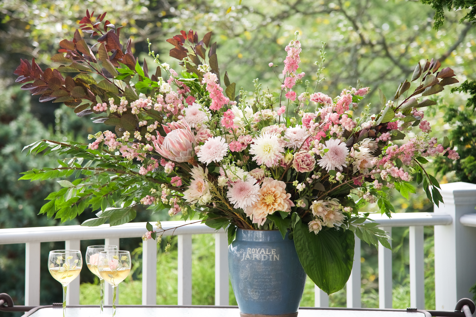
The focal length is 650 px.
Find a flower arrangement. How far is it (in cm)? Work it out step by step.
Position in the image: (234, 144)
Opposite edges: (18, 81), (438, 184)
Apparent size = sqrt((438 - 18)**2 + (184 - 81)**2) = 432 px
True size ~ 121.1 cm
Distance = focal length * true size / apparent size = 650 * 121.1 / 432 = 182.2 cm
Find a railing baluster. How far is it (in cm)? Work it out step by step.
Position in the image: (385, 273)
Opposite edges: (384, 307), (385, 227)
Apparent size = sqrt((385 - 384)**2 + (307 - 227)**2) = 80 px
True size ~ 34.4 cm
Distance = focal length * true size / apparent size = 650 * 34.4 / 80 = 279.5 cm
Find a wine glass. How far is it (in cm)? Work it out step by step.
Position in the image: (94, 265)
Opposite edges: (96, 245), (100, 313)
Apparent size = sqrt((100 - 96)**2 + (313 - 245)**2) = 68 px
True size ~ 20.7 cm
Distance = focal length * true size / apparent size = 650 * 20.7 / 68 = 197.9 cm
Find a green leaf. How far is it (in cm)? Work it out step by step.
Position in the image: (325, 255)
Opposite edges: (299, 221), (344, 285)
Apparent size = sqrt((344 - 299)**2 + (285 - 221)**2) = 78 px
True size ~ 21.6 cm
Distance = focal length * true size / apparent size = 650 * 21.6 / 78 = 180.0 cm
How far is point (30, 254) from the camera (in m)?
2.456
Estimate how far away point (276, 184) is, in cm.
175.5
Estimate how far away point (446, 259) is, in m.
2.795
